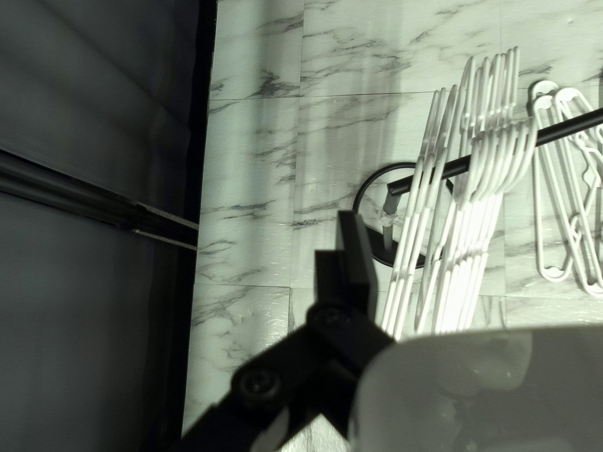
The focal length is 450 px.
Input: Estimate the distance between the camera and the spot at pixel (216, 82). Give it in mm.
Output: 788 millimeters
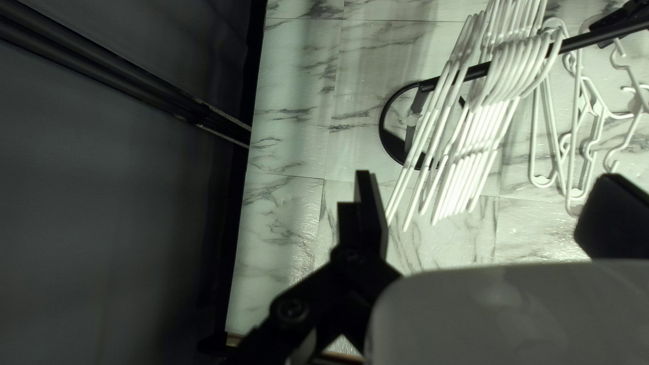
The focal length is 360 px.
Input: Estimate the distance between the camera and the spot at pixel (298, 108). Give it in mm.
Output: 713 millimeters
